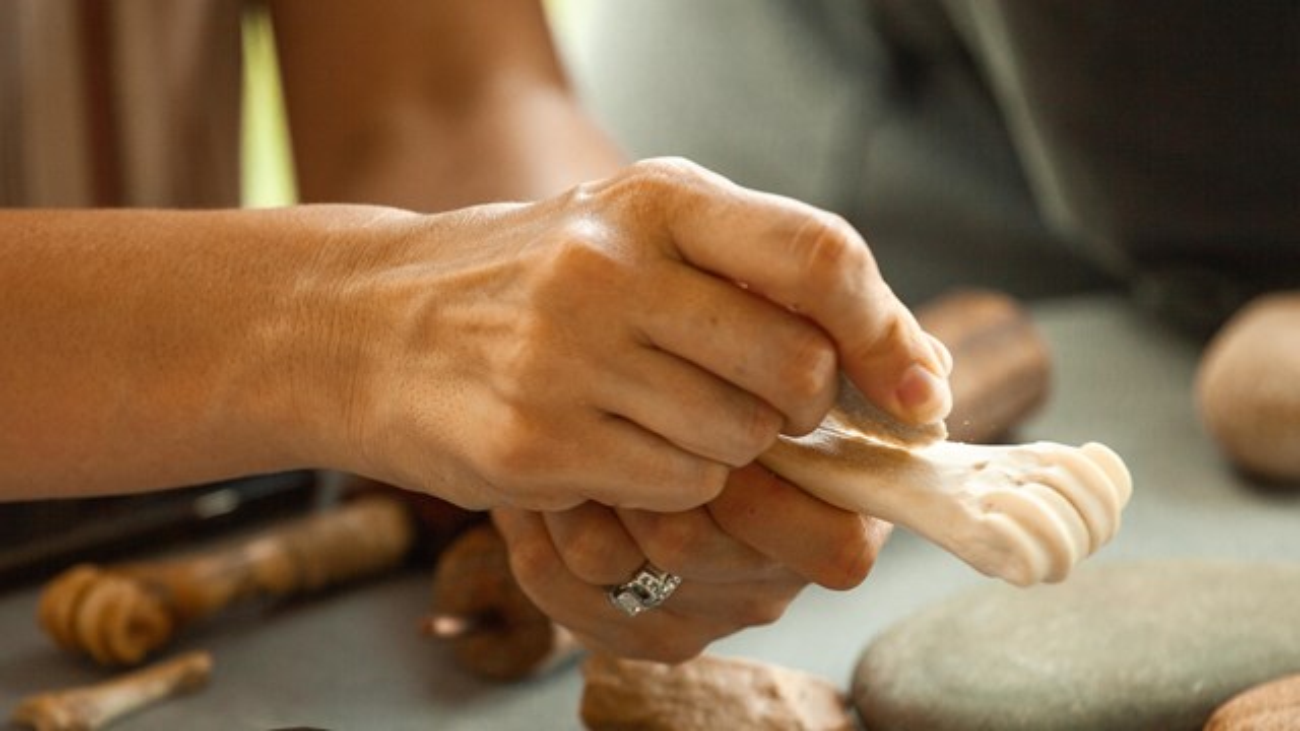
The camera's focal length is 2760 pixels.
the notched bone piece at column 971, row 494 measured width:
2.5 centimeters
